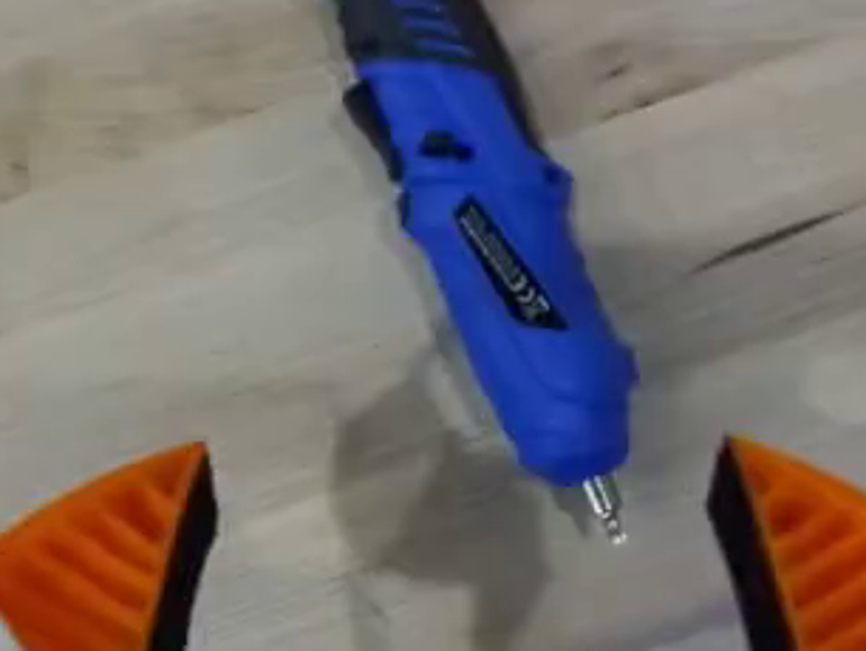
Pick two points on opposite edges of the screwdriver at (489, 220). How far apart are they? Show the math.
Actual size ≈ 5.3 cm
Edges: (425, 252), (570, 182)
Apparent size = √((570 − 425)² + (252 − 182)²) = 161 px
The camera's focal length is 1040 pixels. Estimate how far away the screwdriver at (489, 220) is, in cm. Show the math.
Depth = focal length × actual size / apparent size = 1040 × 5.3 / 161 = 34.2 cm
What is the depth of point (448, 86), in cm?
33.0
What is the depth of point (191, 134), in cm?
37.4
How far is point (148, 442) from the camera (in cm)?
37.3
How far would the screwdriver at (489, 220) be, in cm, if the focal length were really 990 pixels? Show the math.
Depth = focal length × actual size / apparent size = 990 × 5.3 / 161 = 32.6 cm
